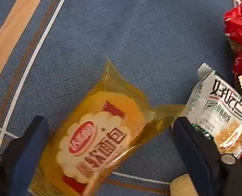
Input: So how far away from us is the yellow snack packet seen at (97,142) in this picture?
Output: 101 millimeters.
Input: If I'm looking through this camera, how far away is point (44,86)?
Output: 147 millimeters.
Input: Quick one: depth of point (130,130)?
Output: 101 millimeters.
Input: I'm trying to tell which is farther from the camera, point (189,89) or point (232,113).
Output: Point (189,89).
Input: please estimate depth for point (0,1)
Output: 152 millimeters.
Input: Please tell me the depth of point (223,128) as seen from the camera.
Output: 141 millimeters.
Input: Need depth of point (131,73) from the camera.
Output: 162 millimeters.
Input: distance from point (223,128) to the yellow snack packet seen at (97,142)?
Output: 100 millimeters.
